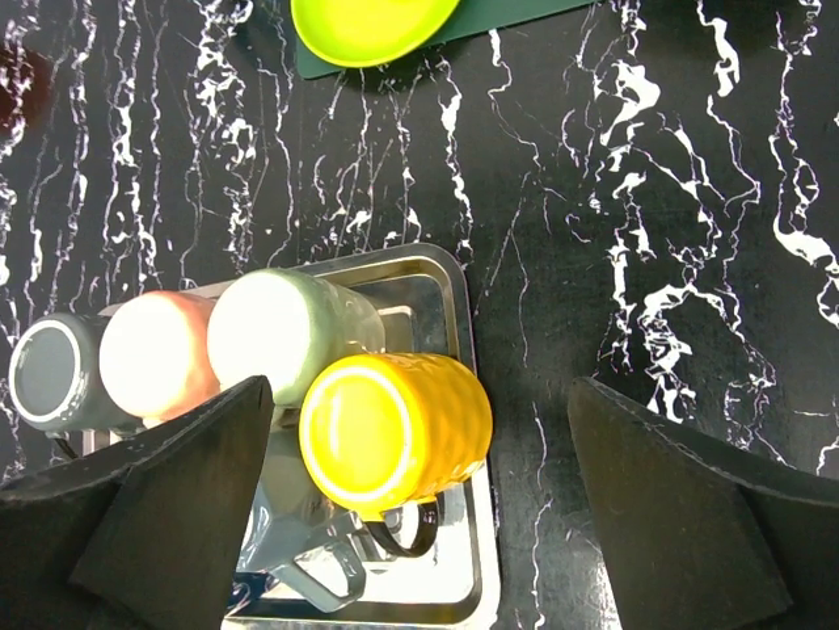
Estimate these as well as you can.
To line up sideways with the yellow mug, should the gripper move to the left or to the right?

left

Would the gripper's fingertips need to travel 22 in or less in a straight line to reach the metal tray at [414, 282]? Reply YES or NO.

YES

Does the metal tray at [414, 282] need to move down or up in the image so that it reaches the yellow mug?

down

